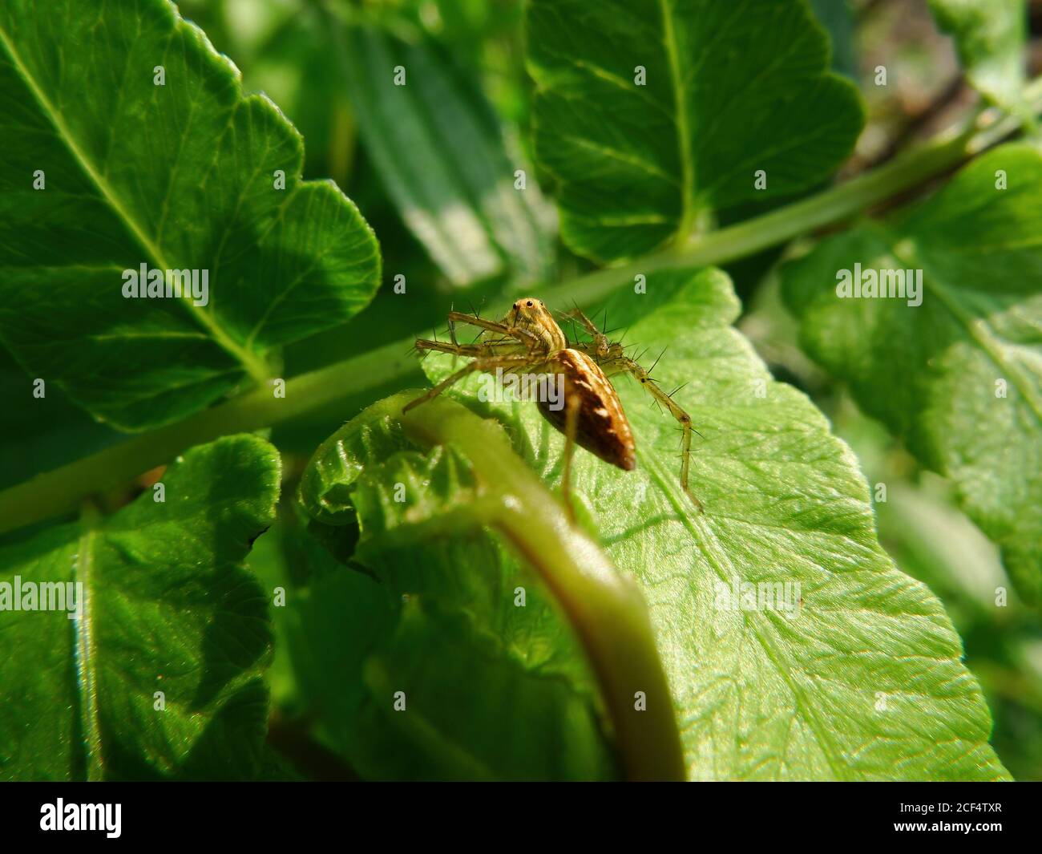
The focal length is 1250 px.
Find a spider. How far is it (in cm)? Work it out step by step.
Position in the image: (573, 374)
Edge pixels: (450, 314), (690, 455)
Size in the image = √((690 − 450)² + (455 − 314)²) = 278 px
Real size ≈ 1.5 cm
Depth = focal length × real size / size in the image = 1250 × 1.5 / 278 = 6.7 cm
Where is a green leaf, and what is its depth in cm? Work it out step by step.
Position in the image: (766, 532)
Edge pixels: (607, 306), (903, 778)
Size in the image = √((903 − 607)² + (778 − 306)²) = 557 px
Real size ≈ 2.8 cm
Depth = focal length × real size / size in the image = 1250 × 2.8 / 557 = 6.3 cm
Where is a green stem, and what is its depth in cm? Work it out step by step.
Position in the image: (568, 582)
Edge pixels: (415, 391), (684, 776)
Size in the image = √((684 − 415)² + (776 − 391)²) = 470 px
Real size ≈ 2.1 cm
Depth = focal length × real size / size in the image = 1250 × 2.1 / 470 = 5.6 cm
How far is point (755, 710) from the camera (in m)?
0.060
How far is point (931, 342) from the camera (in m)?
0.081
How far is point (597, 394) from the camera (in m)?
0.065
